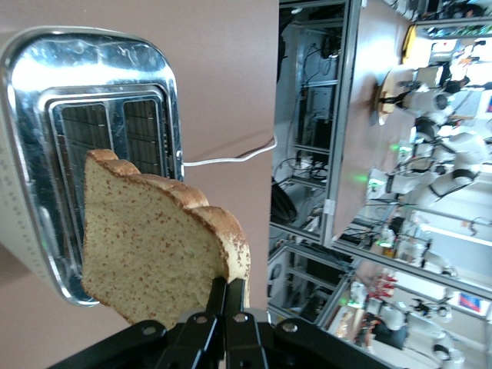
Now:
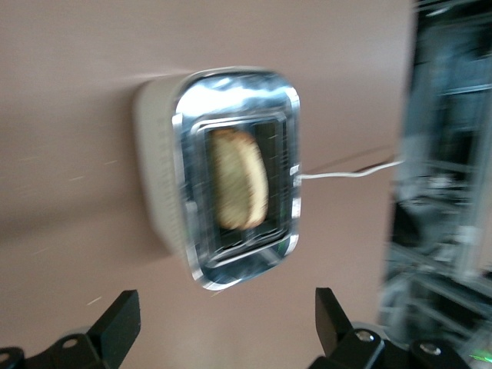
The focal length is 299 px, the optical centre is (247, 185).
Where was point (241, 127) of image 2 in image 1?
[108, 106]
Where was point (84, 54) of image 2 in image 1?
out of view
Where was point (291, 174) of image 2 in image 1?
[175, 160]
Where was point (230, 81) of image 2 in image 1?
[87, 45]
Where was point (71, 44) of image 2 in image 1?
out of view
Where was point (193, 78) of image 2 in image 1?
[32, 34]
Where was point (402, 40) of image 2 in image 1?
[270, 29]
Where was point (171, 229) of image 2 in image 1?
[22, 241]
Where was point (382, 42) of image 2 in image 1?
[253, 29]
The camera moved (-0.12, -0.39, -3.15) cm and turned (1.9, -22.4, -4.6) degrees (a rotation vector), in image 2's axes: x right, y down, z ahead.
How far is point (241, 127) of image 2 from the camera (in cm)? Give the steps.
In image 1: (108, 106)
Lens distortion: small
With the camera's turn undone = (108, 106) rotated by (-1.9, 22.4, 4.6) degrees = (240, 118)
Shift in y = 118 - 127 = -9 px, too small to triangulate
Depth ≈ 31.2 cm
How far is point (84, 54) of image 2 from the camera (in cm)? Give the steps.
In image 1: out of view, so can't triangulate
Depth ≈ 37.1 cm
